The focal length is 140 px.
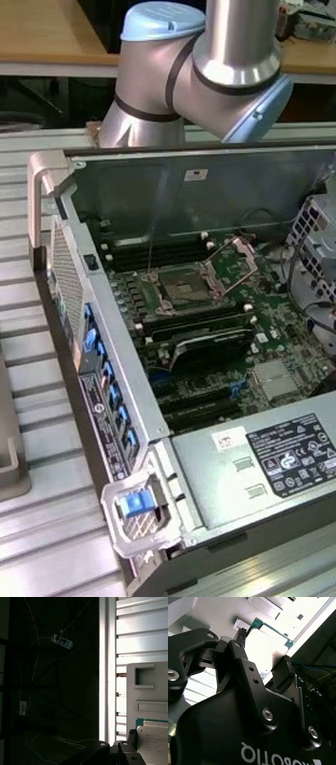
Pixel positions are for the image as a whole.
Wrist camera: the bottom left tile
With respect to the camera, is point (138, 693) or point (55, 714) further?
point (55, 714)

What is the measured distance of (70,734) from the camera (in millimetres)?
1152

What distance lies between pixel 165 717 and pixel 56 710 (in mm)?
1117

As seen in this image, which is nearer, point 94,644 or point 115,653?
point 115,653

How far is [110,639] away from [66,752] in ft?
3.83

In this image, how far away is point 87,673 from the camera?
1068mm

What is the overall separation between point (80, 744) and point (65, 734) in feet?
0.51

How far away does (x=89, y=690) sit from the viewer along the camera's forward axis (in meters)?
1.06

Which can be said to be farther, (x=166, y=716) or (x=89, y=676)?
(x=89, y=676)

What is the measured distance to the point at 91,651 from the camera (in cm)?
105.0

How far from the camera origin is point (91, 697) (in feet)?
3.45

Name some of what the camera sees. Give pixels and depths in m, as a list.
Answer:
- cpu [158,746]: 0.114 m
- grey fixture plate [160,688]: 0.185 m

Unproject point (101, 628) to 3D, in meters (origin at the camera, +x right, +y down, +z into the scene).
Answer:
(0.030, -0.090, 0.238)

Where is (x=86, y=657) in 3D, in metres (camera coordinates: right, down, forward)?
(0.018, -0.177, 1.077)

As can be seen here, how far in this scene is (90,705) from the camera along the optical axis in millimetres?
1059

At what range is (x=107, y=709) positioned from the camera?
23.2cm

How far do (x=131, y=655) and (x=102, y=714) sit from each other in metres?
0.11

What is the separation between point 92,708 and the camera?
1.05 m
